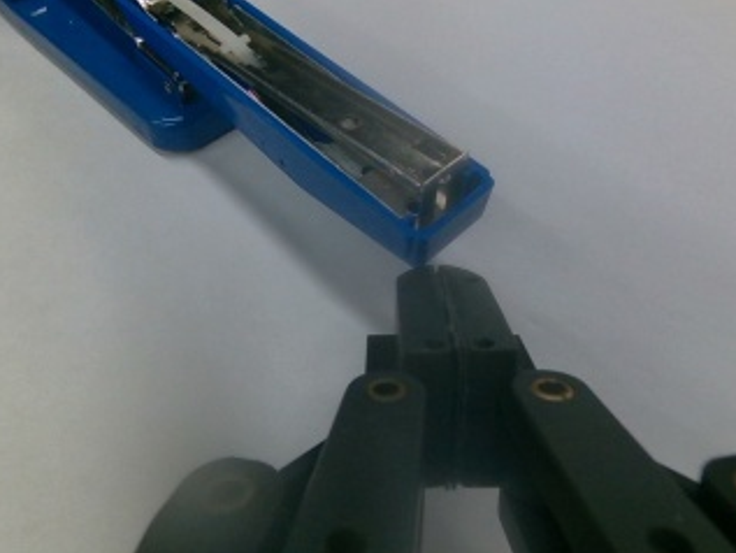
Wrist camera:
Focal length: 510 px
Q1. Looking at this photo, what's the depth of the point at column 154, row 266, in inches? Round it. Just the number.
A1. 5

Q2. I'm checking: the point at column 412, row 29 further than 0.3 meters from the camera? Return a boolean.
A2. False

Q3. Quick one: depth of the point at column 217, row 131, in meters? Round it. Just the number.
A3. 0.15

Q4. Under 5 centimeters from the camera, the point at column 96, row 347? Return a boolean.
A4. False

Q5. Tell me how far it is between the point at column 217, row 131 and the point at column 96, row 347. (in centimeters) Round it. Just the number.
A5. 7

